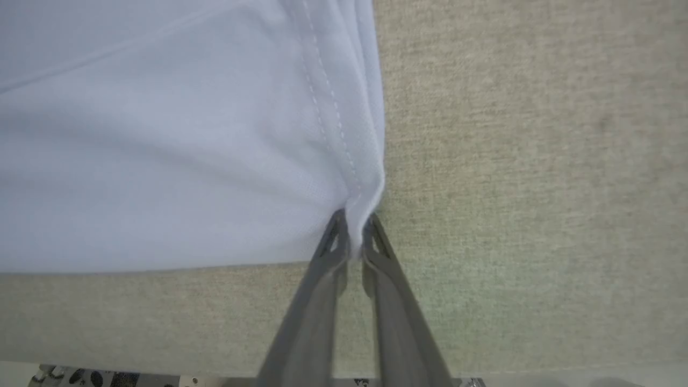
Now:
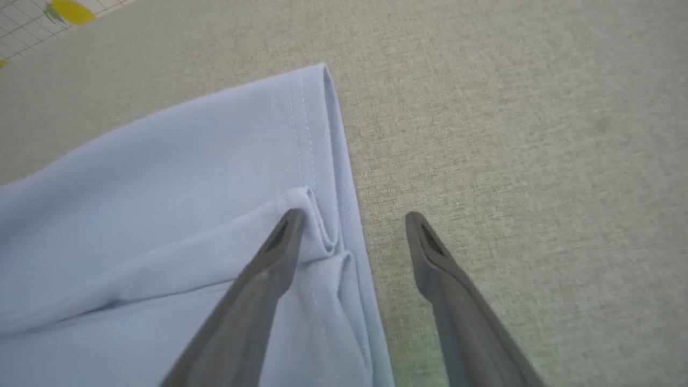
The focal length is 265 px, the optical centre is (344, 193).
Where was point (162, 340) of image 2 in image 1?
[118, 42]
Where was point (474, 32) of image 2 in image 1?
out of view
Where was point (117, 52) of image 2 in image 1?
out of view
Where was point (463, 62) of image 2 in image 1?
out of view
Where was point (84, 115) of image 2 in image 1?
out of view
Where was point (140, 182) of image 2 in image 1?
out of view
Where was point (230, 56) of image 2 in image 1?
out of view
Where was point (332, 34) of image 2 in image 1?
out of view
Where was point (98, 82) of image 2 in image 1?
out of view
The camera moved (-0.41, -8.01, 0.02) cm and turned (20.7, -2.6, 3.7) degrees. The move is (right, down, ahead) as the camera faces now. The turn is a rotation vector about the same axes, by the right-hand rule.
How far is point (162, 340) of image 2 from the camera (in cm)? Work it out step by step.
Same point in image 1: (118, 42)
Lens distortion: too large to triangulate
Depth ≈ 11.5 cm
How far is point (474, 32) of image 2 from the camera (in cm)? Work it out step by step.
Same point in image 1: out of view, so can't triangulate
Depth ≈ 13.7 cm
